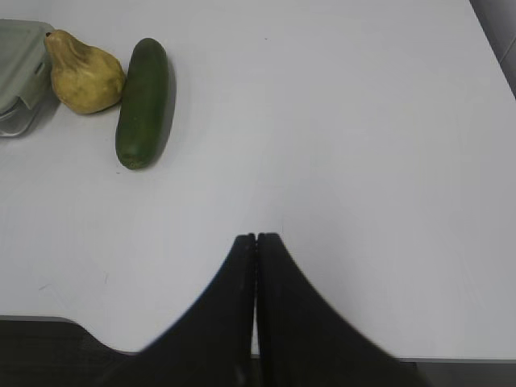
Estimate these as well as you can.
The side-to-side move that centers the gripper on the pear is 16.3 centimetres to the left.
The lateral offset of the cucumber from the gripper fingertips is 10.7 centimetres to the left.
